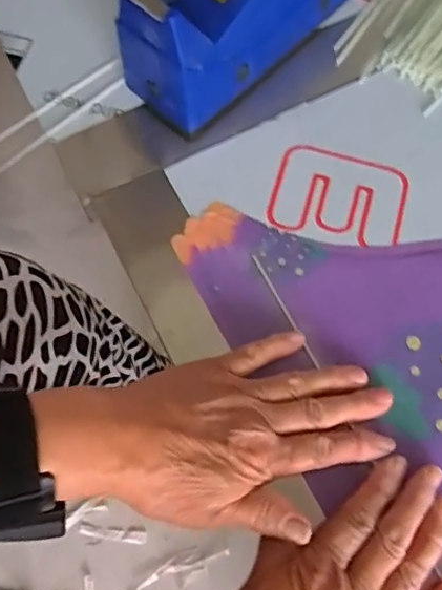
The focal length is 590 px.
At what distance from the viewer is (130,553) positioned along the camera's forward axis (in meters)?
0.757

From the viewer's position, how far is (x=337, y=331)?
0.376 m

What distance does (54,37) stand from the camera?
47.3cm

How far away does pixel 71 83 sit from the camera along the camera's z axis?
0.455 meters

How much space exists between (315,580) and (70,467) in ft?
0.445

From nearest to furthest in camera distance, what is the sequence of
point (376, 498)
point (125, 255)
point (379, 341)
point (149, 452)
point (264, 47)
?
point (149, 452) < point (376, 498) < point (379, 341) < point (264, 47) < point (125, 255)

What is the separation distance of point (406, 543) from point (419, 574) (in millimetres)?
17

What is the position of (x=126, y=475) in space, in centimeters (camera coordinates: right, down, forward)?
(-4.6, 8.9, 29.4)

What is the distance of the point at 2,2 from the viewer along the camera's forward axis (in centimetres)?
48.6

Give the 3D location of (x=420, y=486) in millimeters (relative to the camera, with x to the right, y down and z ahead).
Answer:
(112, 108, 328)

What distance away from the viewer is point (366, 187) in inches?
16.33

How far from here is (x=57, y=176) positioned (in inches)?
36.67

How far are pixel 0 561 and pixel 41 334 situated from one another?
0.510 metres

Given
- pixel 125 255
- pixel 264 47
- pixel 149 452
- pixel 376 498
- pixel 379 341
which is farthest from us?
pixel 125 255

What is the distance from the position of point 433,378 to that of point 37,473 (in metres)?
0.237

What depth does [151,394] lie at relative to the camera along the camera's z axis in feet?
1.057

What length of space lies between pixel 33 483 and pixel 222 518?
0.326ft

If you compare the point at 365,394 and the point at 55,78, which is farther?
the point at 55,78

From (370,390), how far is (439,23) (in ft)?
0.975

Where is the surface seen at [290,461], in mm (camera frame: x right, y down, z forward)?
(39, 93, 330)

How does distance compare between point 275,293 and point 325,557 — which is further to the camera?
point 275,293

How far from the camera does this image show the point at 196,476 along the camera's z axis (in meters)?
0.303
